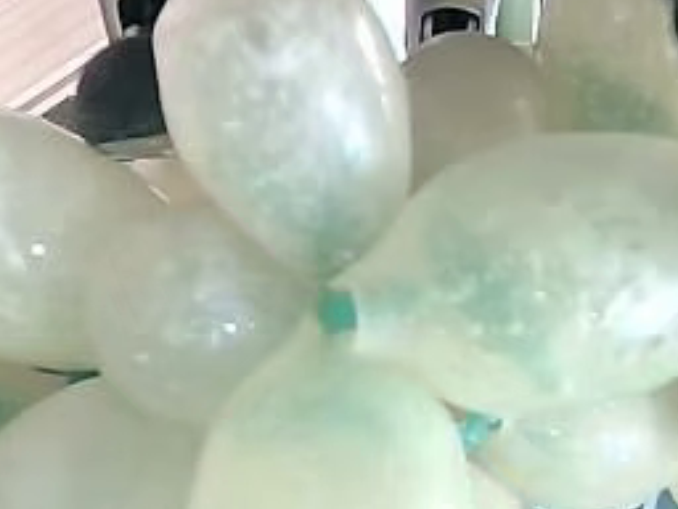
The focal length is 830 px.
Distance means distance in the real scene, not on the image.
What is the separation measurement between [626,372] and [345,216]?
0.03 m

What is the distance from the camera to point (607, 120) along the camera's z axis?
0.352 feet

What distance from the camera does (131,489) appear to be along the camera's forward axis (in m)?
0.09

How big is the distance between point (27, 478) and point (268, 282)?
35 millimetres

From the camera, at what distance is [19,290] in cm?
9.6

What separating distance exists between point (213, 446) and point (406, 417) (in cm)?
2.0

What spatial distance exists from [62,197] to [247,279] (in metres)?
0.03

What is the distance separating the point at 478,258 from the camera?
8.1 centimetres

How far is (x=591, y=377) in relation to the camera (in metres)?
0.08

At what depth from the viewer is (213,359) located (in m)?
0.09

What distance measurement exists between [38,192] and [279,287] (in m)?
0.03

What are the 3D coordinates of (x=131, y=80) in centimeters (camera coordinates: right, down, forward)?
(-3.0, -2.5, 12.3)

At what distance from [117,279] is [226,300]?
0.50 inches

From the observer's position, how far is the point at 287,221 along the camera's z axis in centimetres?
8.7

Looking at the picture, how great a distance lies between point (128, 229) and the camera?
9.5 cm

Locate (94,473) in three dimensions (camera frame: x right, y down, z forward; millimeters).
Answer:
(-27, 24, 93)

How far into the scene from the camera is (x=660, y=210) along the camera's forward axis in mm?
77

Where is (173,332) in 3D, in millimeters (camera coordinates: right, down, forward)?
(-18, 8, 89)
